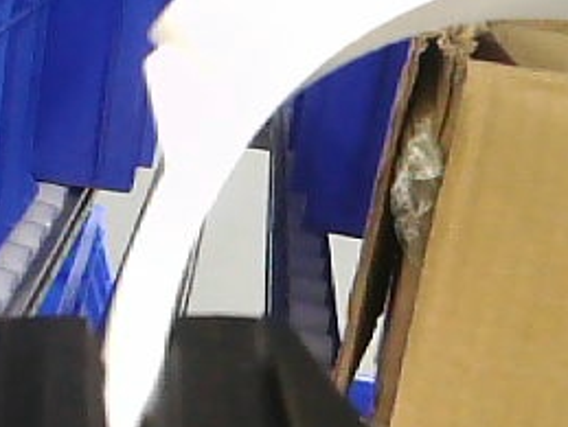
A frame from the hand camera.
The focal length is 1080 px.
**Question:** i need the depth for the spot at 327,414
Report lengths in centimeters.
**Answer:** 9.7 centimeters

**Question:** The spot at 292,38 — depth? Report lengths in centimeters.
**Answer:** 11.2 centimeters

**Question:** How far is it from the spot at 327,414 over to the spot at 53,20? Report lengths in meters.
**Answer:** 0.603 meters

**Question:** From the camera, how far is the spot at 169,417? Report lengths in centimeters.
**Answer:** 9.9 centimeters

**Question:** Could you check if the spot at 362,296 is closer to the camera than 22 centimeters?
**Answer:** nope

